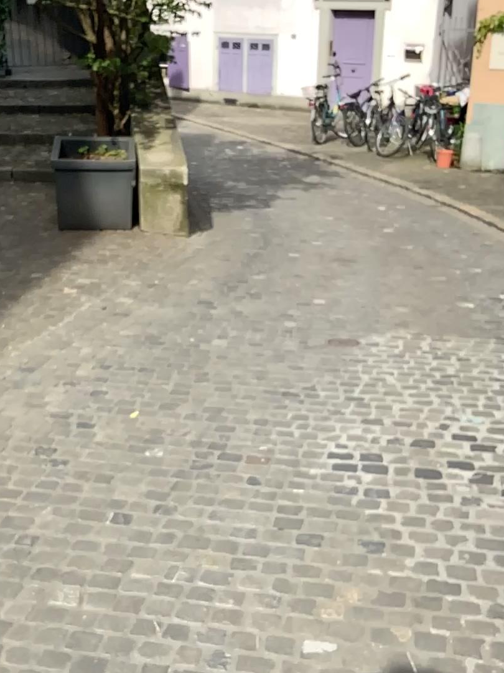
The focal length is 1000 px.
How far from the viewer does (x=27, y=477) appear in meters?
3.60

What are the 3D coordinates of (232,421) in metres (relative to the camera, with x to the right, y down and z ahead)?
(-0.08, 0.36, 4.20)

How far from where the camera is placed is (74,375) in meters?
4.72

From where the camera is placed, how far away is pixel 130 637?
2633mm

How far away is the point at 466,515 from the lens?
3411 millimetres

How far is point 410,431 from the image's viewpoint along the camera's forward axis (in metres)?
4.16

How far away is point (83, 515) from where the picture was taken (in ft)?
10.9

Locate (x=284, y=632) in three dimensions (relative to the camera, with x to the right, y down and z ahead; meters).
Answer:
(0.09, 0.80, 2.68)

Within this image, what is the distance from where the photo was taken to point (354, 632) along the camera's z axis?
270cm

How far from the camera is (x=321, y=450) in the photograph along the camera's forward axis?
3939 millimetres

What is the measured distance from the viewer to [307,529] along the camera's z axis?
10.8 ft
